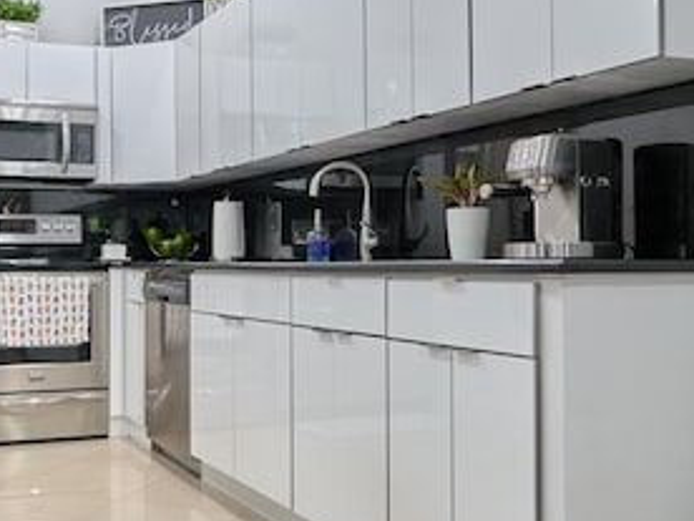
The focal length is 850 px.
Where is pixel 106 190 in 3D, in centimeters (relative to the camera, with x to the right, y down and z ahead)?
(-143, -42, 488)

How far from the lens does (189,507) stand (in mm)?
3198

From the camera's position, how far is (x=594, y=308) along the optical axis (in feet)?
6.12

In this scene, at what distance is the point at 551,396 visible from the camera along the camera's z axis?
1.84m

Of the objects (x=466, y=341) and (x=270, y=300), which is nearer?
(x=466, y=341)

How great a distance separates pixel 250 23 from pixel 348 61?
87 centimetres

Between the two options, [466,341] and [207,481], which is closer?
[466,341]

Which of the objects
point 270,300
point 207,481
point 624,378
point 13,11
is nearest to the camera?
point 624,378

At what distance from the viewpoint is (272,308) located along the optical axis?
9.50 ft

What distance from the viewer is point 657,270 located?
1.96m

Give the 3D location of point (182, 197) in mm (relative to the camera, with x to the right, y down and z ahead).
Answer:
(-1014, -386, 5115)

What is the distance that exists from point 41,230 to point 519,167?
10.3 feet

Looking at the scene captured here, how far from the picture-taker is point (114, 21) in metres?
4.96

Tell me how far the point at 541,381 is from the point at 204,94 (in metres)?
2.79

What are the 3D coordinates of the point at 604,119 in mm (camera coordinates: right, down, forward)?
(681, -384, 2535)

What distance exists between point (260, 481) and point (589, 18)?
5.77 feet

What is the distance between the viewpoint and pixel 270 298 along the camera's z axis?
9.55 feet

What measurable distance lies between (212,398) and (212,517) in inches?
18.6

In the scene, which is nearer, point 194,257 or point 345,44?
point 345,44

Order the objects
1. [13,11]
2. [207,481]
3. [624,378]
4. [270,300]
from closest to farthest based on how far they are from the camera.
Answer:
[624,378], [270,300], [207,481], [13,11]

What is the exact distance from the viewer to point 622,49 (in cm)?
211

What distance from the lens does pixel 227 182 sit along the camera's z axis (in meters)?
4.65

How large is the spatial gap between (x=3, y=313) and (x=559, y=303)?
310cm
